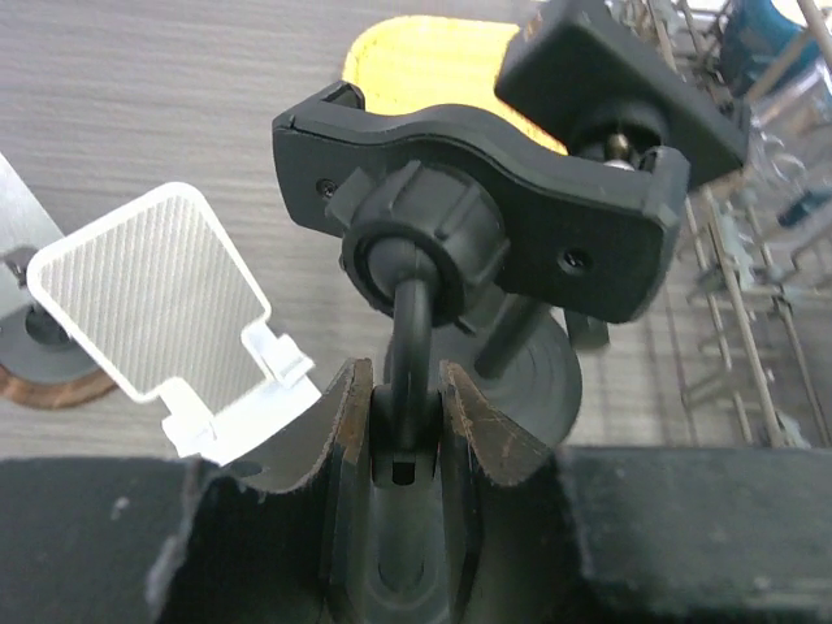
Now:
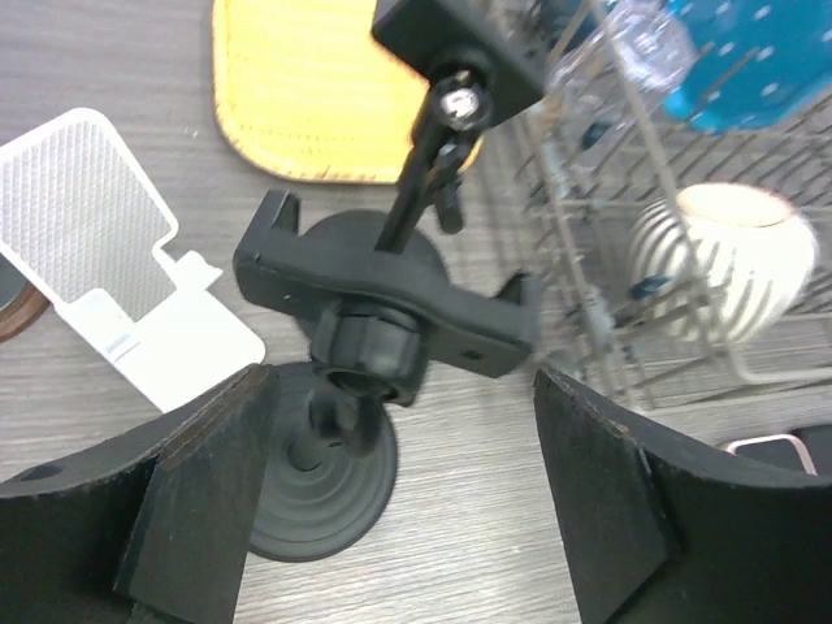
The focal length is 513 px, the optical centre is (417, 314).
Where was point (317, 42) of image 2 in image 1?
[451, 102]
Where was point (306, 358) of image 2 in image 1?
hidden
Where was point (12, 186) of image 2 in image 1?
[94, 268]
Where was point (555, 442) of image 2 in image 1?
on the gripper
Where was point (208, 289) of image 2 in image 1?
[307, 370]
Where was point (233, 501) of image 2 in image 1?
on the gripper
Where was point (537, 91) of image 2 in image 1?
[737, 158]
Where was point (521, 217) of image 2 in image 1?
[682, 301]
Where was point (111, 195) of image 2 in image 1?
[198, 276]
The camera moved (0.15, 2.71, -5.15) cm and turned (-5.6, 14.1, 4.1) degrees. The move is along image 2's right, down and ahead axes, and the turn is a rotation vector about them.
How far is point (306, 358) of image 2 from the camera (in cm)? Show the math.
In image 1: hidden, so can't triangulate
Estimated depth ≈ 32.1 cm
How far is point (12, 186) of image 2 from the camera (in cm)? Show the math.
In image 1: (94, 268)
Lens distortion: small
Without the rotation = (94, 268) rotated by (5.6, -14.1, -4.1) degrees = (-132, 234)
Shift in x = -132 − 12 = -144 px
Pixels from centre = -132 − 417 = -549 px
Depth = (focal length × move right − pixels from centre × move ahead) / shift = (513 × 0.15 − (-549) × (-5.15)) / (-144) = (76.95 − 2827.35) / (-144) = -2750.4 / (-144) = 19.1 cm
